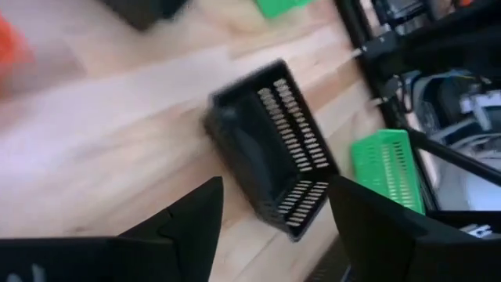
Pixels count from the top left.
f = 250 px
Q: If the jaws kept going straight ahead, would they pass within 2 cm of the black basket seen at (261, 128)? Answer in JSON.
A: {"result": false}
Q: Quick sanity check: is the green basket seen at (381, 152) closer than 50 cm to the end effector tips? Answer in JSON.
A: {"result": true}
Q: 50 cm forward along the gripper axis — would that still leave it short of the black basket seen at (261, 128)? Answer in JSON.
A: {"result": false}
